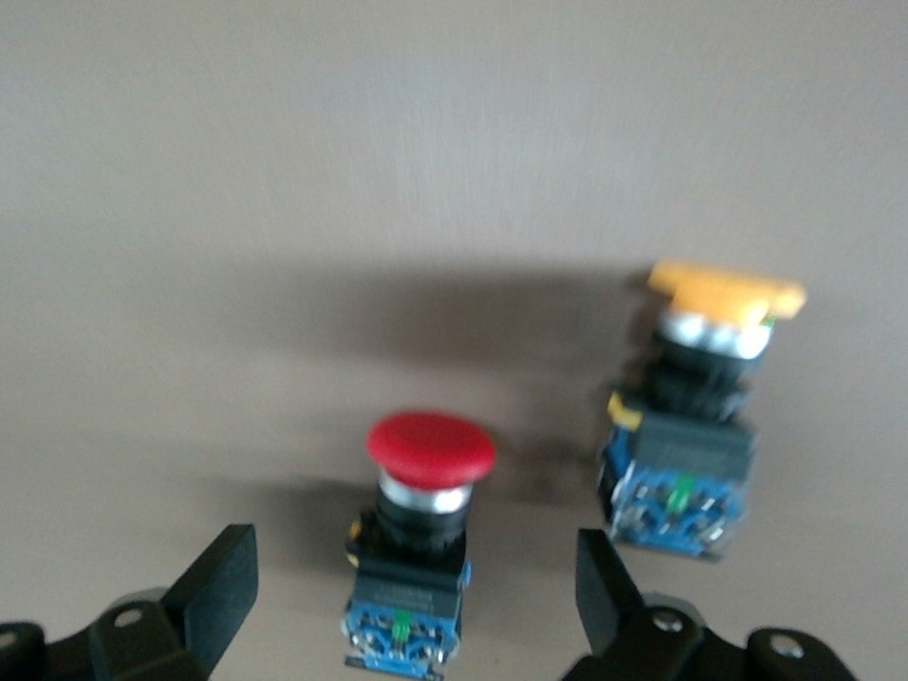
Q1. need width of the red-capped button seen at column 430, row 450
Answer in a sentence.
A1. I'd put it at 3.8 cm.

